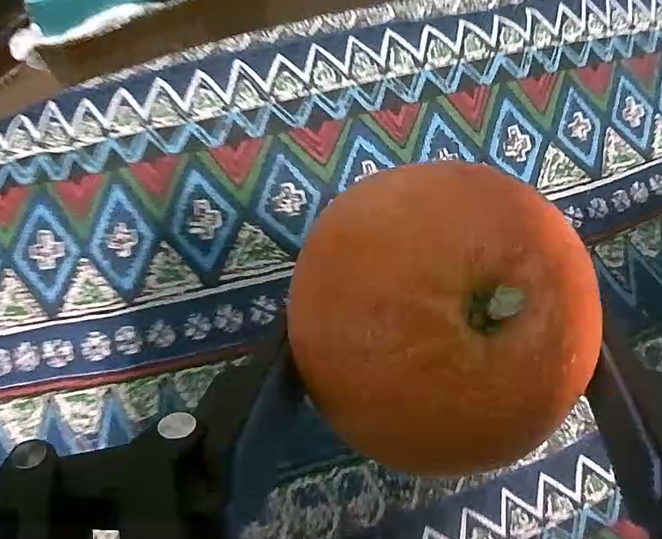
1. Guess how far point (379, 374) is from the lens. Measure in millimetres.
roughly 85 millimetres
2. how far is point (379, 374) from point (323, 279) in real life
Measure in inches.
roughly 0.7 inches
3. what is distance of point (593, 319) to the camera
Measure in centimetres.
roughly 8.8 centimetres
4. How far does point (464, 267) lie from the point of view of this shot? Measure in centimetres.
roughly 8.3 centimetres
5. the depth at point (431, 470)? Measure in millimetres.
roughly 92 millimetres
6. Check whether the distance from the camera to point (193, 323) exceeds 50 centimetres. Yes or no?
no
